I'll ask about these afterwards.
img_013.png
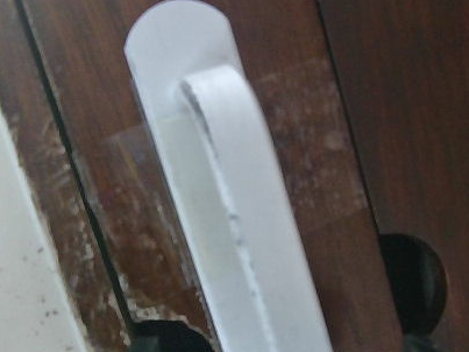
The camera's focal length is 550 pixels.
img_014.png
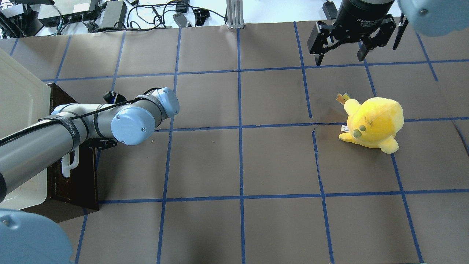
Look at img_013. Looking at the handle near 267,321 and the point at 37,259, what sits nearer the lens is the handle near 267,321.
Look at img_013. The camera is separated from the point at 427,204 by 0.171 metres.
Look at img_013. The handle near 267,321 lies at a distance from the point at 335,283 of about 0.047 metres.
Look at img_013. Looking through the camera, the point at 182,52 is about 0.148 metres away.
